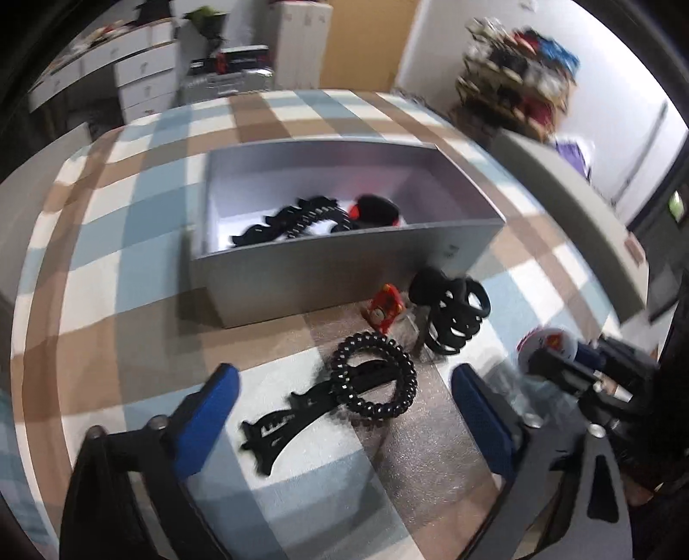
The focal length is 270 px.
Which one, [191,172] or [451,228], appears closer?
[451,228]

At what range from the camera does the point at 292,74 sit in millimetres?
1075

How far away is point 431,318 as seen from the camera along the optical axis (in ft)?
0.488

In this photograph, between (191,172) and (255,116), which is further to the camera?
(255,116)

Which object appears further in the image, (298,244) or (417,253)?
(417,253)

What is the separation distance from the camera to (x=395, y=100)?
458mm

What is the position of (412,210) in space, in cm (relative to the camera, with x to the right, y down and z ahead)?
(6.1, -7.7, 22.7)

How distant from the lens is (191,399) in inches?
3.00

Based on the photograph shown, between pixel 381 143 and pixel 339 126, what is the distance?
0.626 ft

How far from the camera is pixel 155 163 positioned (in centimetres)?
22.0

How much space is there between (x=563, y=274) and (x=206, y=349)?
37.0 cm

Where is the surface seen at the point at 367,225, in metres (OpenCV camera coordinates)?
(0.014, -0.044, 0.165)

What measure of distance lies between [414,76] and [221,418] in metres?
2.549

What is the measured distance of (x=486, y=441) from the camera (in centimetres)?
7.0

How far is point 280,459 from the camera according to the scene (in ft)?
0.370

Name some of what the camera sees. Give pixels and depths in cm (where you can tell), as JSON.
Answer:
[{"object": "black coil hair tie", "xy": [373, 381]}, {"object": "silver box", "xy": [345, 267], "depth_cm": 13.2}, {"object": "flat black hair clip", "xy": [296, 414], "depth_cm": 11.9}, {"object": "shoe rack", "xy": [517, 94]}, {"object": "small red clip", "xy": [385, 308], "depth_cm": 15.4}, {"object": "grey ledge", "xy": [572, 203]}]

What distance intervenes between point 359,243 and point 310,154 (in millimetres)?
94

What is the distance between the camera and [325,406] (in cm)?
12.4
